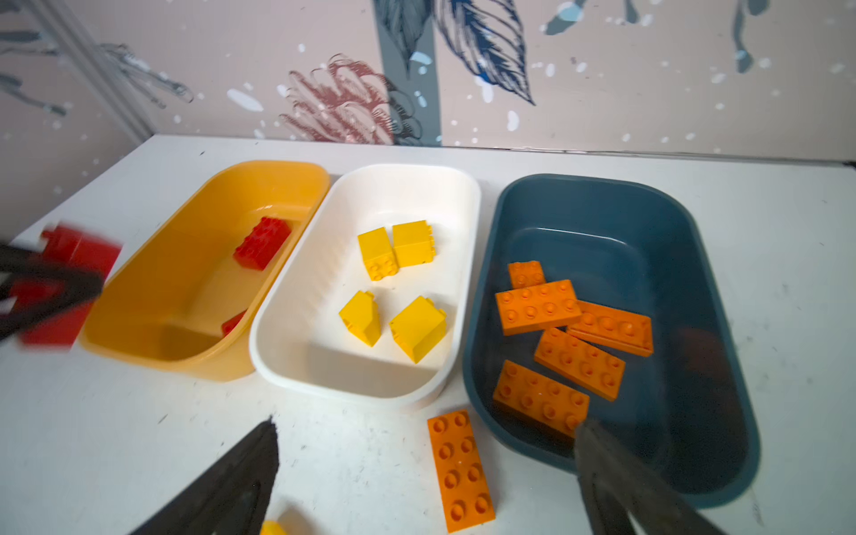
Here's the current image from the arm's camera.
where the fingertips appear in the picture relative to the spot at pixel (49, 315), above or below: below
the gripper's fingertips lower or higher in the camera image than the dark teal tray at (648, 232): lower
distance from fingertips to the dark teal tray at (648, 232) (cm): 30.7
